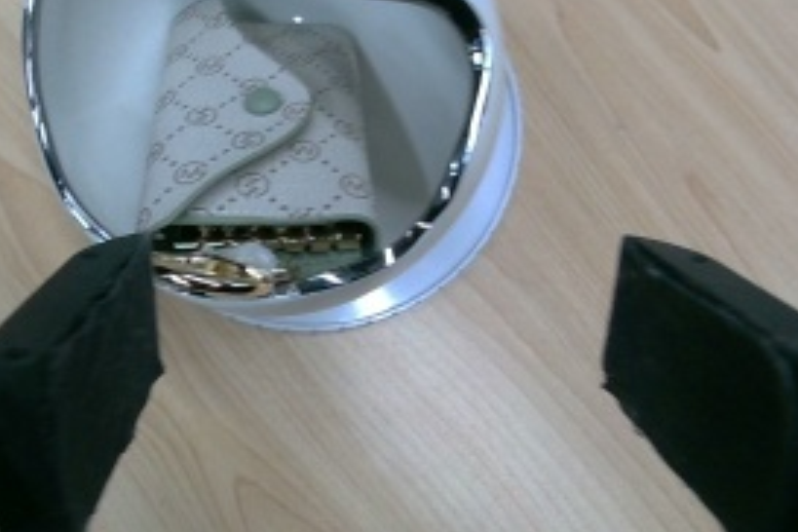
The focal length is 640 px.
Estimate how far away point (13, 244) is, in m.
0.240
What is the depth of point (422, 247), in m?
0.166
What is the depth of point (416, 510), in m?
0.234
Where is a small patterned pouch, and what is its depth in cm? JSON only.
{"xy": [255, 185], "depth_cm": 16.5}
